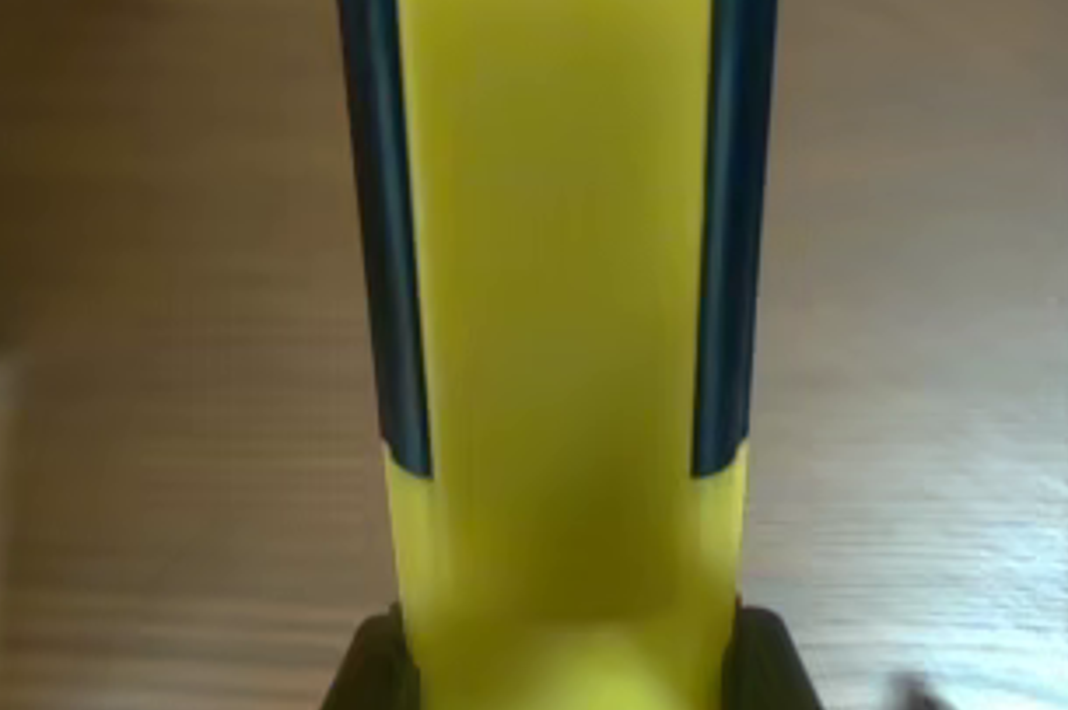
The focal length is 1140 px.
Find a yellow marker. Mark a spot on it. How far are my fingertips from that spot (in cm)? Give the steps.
Where the fingertips would meet: at (575, 668), depth ≈ 9.5 cm
Yellow marker: at (562, 29), depth ≈ 6.3 cm
Ahead = object depth − fingertip depth = 6.3 − 9.5 = -3.2 cm
Right of the fingertips ≈ -0.1 cm
Down from the fingertips ≈ -4.7 cm
Distance = √(ahead² + right² + down²) = √((-3.2)² + (-0.1)² + (-4.7)²) = 5.7 cm
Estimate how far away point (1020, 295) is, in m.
0.242
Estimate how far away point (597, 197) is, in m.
0.067
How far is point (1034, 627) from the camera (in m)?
0.266
